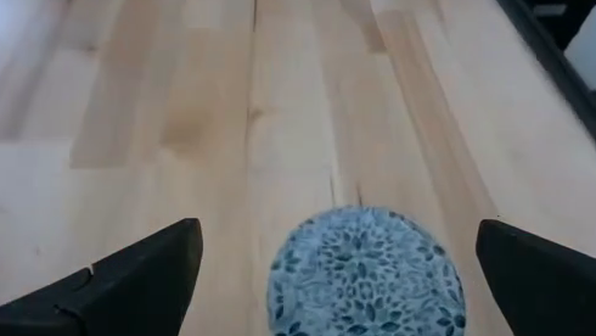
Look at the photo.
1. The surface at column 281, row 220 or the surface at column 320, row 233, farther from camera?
The surface at column 281, row 220.
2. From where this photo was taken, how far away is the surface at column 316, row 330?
11.4 cm.
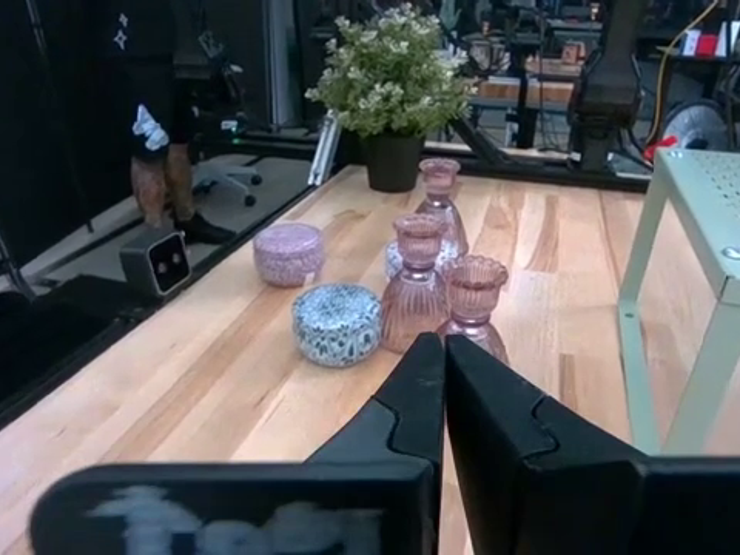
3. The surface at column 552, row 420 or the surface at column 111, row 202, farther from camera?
The surface at column 111, row 202.
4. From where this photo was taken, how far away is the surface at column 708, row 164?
32.3 cm.
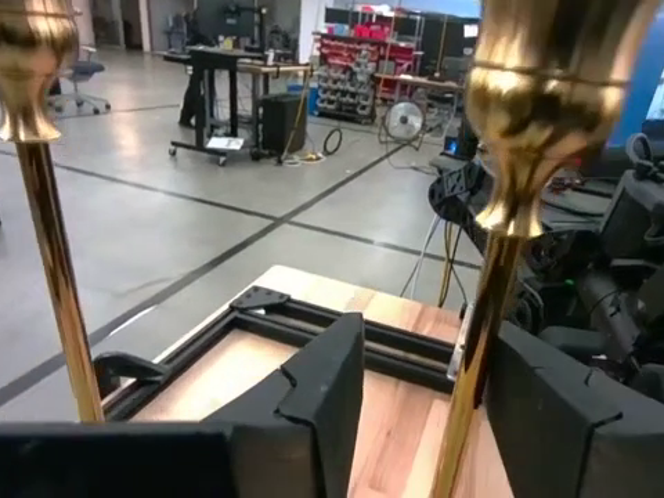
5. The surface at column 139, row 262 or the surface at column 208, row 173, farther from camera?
The surface at column 208, row 173.
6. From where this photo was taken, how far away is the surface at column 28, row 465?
3.8 cm.
